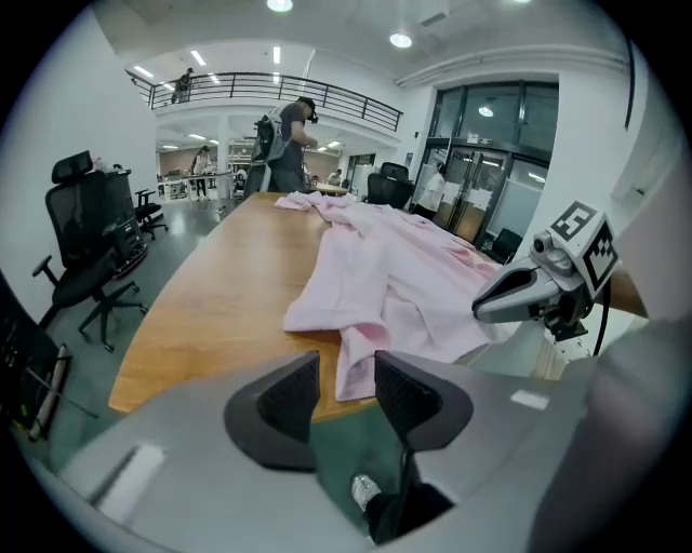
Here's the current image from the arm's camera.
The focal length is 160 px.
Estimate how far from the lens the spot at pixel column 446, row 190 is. 3.7 m.
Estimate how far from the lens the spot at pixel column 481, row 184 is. 2.8 m.
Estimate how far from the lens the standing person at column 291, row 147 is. 1.1 m.
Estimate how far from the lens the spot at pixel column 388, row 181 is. 1.6 m.
